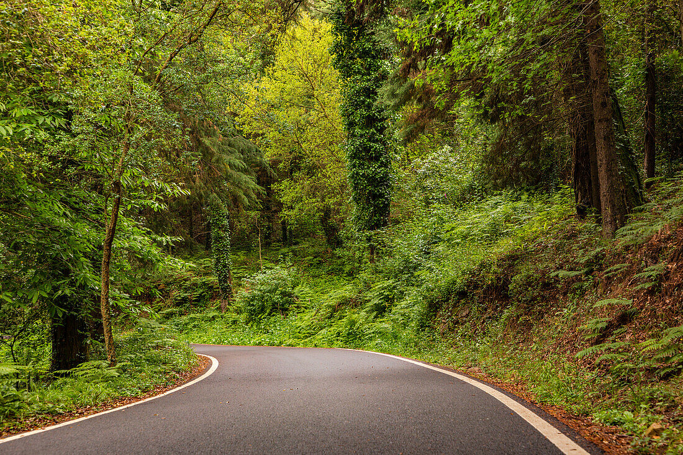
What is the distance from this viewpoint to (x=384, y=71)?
17.6 metres

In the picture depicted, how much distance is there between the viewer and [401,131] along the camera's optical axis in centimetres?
1309

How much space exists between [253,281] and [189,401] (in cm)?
1478

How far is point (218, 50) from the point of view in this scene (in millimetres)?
12141

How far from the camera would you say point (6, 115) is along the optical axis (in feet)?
21.4

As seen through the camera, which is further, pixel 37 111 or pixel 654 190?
pixel 654 190

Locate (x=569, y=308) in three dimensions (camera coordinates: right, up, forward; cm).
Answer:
(417, -147, 706)

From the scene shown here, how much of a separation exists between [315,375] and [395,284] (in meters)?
8.03

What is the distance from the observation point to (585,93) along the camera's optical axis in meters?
7.57

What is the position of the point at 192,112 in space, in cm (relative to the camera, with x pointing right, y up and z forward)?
(-489, 378, 1267)

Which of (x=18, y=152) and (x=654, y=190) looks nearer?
(x=18, y=152)

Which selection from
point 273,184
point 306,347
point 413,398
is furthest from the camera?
point 273,184

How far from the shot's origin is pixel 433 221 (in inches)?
595

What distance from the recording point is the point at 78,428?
4.23 metres

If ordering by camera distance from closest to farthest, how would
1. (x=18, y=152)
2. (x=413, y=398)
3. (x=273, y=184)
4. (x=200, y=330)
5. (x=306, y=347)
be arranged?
(x=413, y=398), (x=18, y=152), (x=306, y=347), (x=200, y=330), (x=273, y=184)

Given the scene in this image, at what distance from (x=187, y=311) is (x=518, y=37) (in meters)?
22.0

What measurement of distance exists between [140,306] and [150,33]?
646 cm

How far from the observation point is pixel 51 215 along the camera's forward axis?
6469 millimetres

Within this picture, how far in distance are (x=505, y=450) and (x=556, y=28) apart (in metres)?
6.90

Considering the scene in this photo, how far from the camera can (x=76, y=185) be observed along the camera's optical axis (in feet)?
24.1

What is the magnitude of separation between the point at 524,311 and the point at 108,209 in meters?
8.83

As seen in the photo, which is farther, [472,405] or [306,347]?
[306,347]

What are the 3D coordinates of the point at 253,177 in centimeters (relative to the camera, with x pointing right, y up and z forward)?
(-552, 312, 2428)
